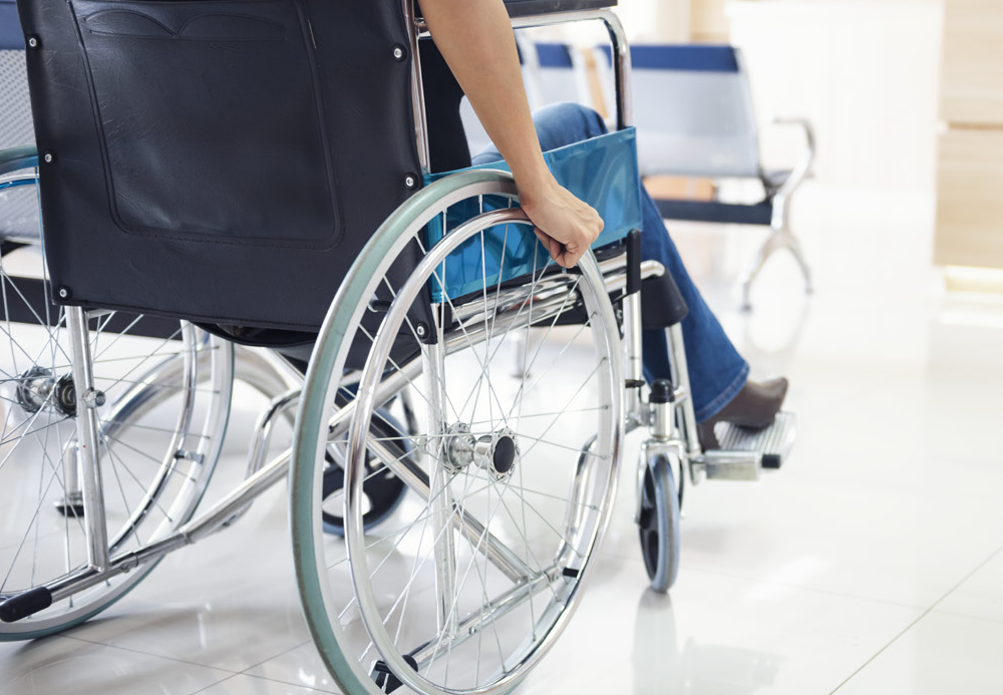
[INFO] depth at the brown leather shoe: 3.1 m
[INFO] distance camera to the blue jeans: 2.9 m
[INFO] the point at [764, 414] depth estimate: 3.2 m
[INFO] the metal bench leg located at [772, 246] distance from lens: 4.9 m
